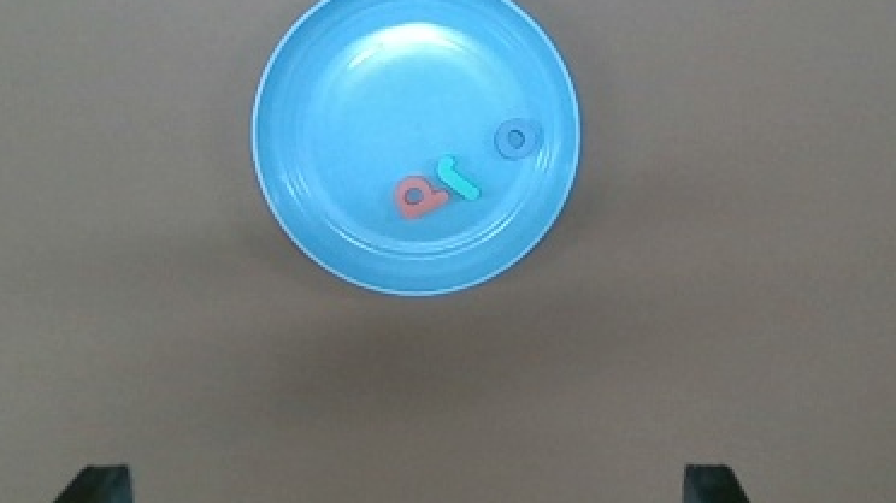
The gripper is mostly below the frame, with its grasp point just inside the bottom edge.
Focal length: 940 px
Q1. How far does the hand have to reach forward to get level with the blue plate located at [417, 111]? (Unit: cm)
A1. about 42.5 centimeters

